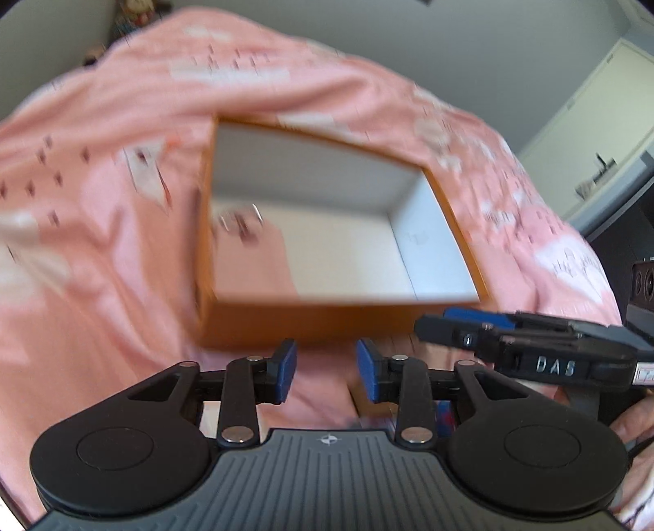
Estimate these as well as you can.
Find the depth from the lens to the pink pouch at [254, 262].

0.278 m

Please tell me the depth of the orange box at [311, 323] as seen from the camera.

0.243 m

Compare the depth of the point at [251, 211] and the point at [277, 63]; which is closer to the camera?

the point at [251, 211]

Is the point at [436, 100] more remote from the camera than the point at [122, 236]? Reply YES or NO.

YES

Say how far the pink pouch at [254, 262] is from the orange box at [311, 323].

0.083 m

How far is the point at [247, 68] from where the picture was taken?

0.469 m

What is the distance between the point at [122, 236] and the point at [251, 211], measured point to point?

0.139 m

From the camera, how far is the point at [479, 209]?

0.706 m

